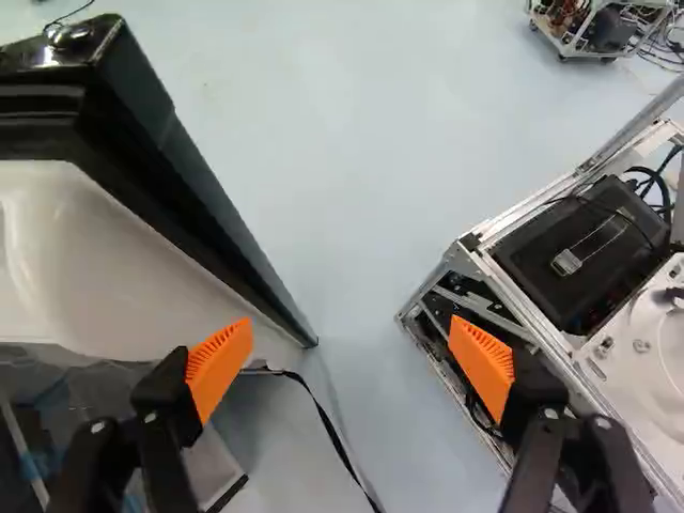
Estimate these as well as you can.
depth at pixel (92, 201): 114 mm
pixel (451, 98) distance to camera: 1314 mm
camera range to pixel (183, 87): 1266 mm
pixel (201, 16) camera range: 1539 mm
